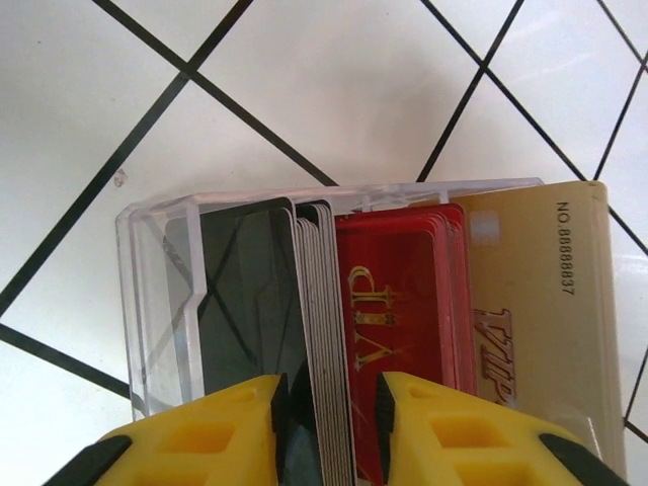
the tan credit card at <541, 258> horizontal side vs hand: Right.
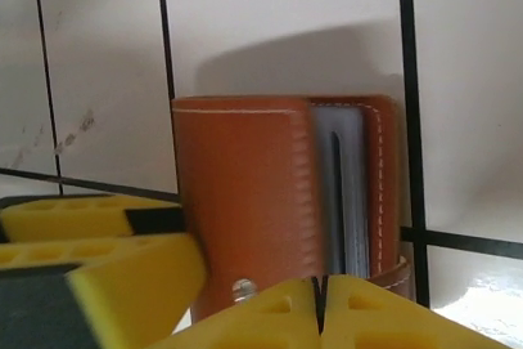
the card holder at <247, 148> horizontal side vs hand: Left.
